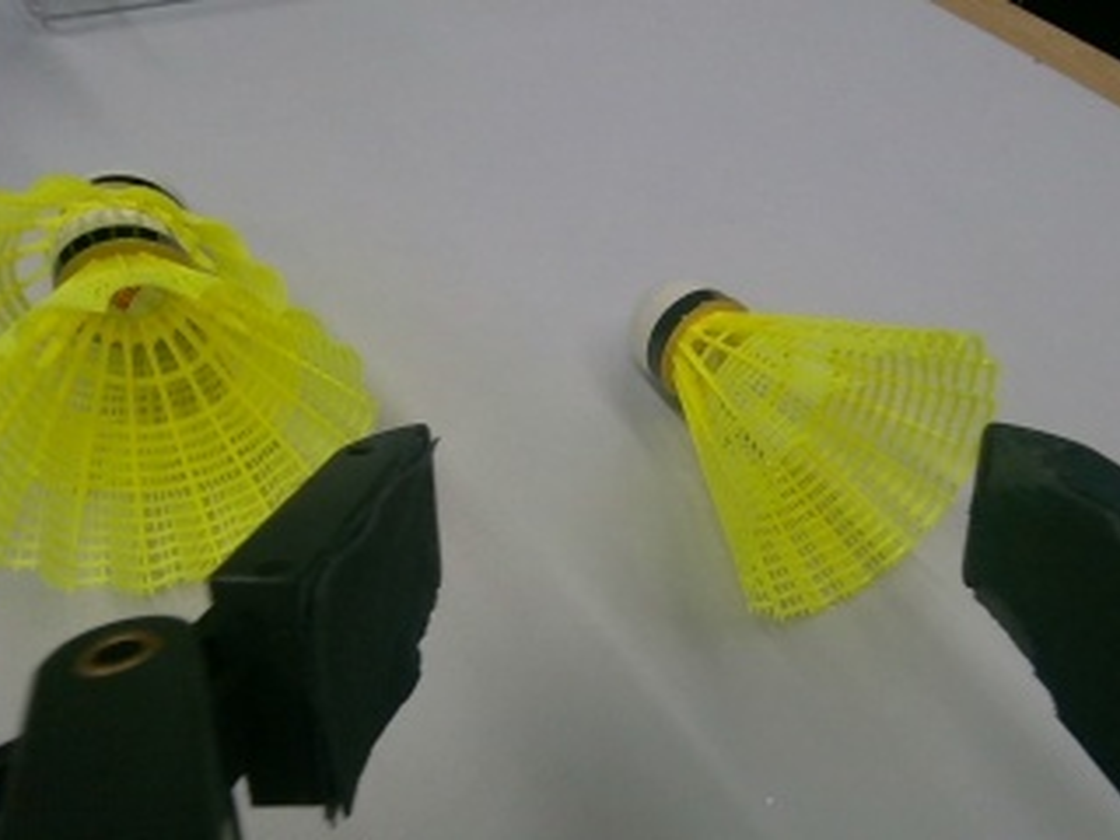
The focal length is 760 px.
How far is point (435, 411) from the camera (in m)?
0.179
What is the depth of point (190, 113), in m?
0.239
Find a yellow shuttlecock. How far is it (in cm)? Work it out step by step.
Location: (834, 407)
Opposite edges: (772, 613), (821, 320)
Size in pixels = √((821 - 772)² + (613 - 320)²) = 297 px
Physical size ≈ 6.1 cm
Depth = focal length × physical size / size in pixels = 760 × 6.1 / 297 = 15.6 cm
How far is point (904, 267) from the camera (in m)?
0.235
